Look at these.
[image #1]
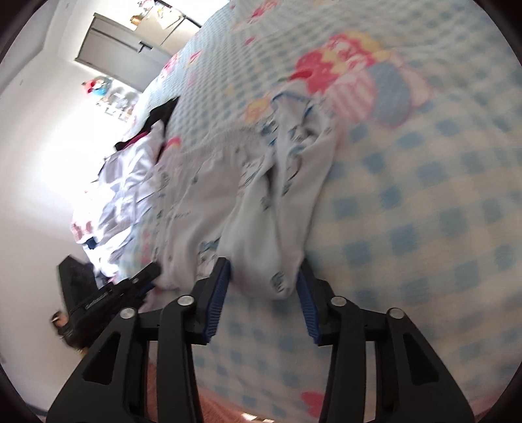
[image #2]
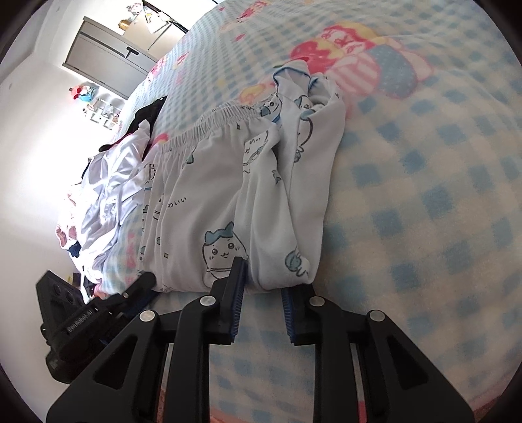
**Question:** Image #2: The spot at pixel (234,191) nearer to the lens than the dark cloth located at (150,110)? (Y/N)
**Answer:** Y

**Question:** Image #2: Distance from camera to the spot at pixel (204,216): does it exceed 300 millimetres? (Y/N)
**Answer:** N

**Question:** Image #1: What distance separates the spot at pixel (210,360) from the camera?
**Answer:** Approx. 146 millimetres

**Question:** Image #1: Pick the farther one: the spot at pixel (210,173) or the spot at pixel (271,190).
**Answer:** The spot at pixel (210,173)

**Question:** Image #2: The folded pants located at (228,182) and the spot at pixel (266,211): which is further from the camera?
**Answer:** The folded pants located at (228,182)

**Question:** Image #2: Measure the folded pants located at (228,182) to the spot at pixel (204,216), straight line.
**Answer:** Approx. 31 millimetres

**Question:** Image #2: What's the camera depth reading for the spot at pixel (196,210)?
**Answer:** Approx. 143 millimetres

